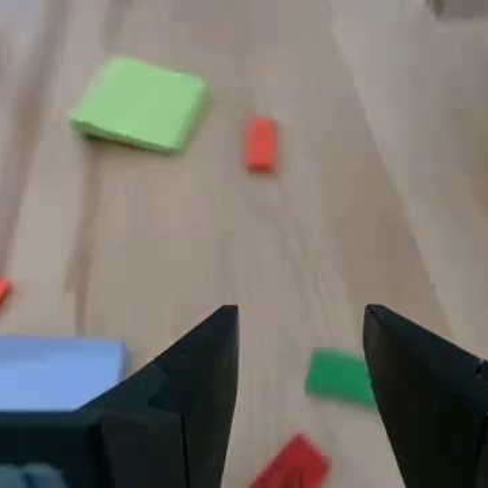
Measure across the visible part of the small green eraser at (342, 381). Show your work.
True size ≈ 2.3 cm
Opposite edges: (338, 400), (349, 353)
Size in pixels = √((349 − 338)² + (400 − 353)²) = 48 px
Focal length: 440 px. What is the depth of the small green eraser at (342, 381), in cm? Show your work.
Distance from the camera = focal length × true size ÷ size in pixels = 440 × 2.3 ÷ 48 = 21.1 cm
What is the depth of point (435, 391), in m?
0.071
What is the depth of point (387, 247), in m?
0.251
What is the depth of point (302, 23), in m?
0.384
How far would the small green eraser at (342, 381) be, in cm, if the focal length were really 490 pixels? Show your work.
Distance from the camera = focal length × true size ÷ size in pixels = 490 × 2.3 ÷ 48 = 23.5 cm
